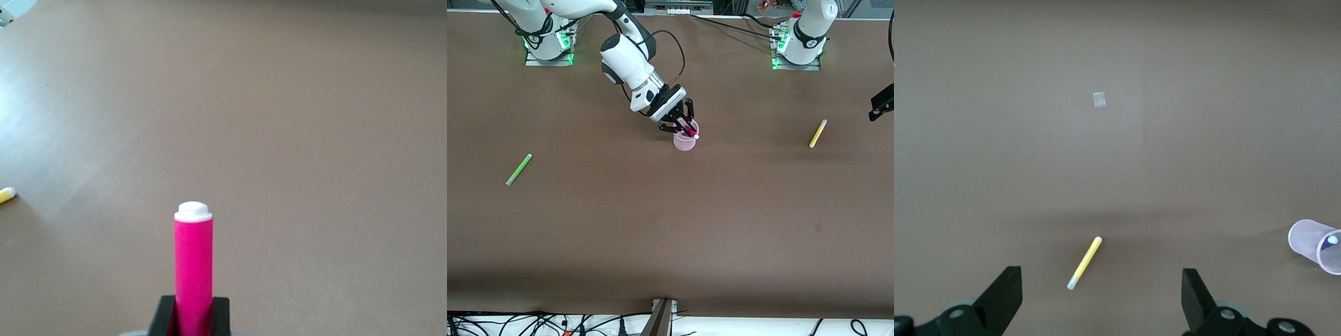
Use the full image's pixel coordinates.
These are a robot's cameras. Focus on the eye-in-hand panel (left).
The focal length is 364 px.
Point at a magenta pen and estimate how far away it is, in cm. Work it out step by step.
Pixel: (194, 281)
Edges: (176, 307), (211, 307)
Size in the image = 211 - 176 = 35 px
True size ≈ 1.4 cm
Distance = focal length · true size / size in the image = 364 · 1.4 / 35 = 14.6 cm
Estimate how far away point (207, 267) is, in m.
0.141
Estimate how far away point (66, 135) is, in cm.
58.3
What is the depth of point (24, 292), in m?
0.412
